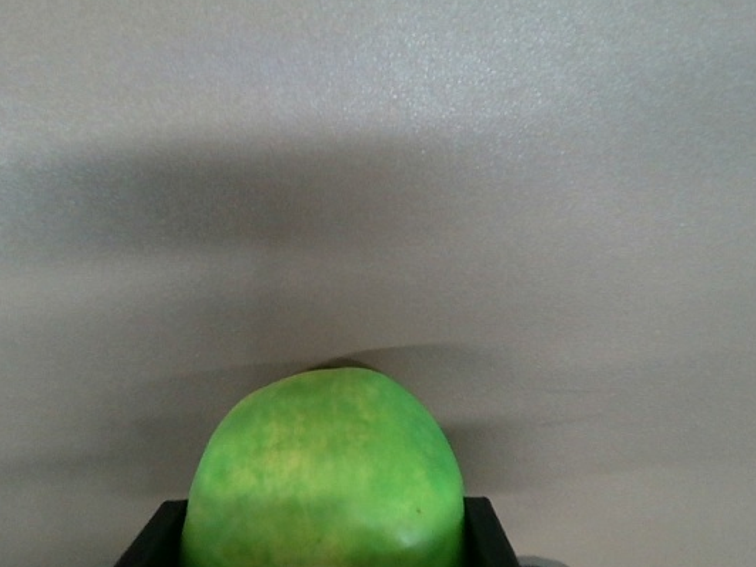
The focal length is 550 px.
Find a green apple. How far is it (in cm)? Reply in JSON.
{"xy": [323, 530], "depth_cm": 11.9}
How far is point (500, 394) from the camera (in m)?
0.18
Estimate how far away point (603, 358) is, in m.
0.17
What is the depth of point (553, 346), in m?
0.17
